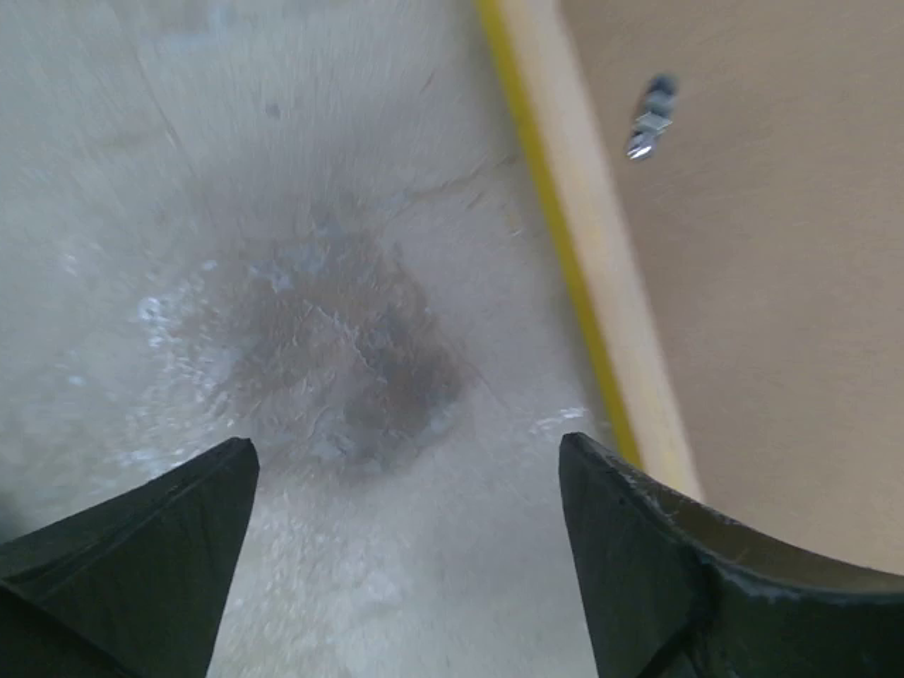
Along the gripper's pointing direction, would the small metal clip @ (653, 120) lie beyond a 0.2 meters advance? No.
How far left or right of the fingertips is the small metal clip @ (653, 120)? 6.9 centimeters to the right.
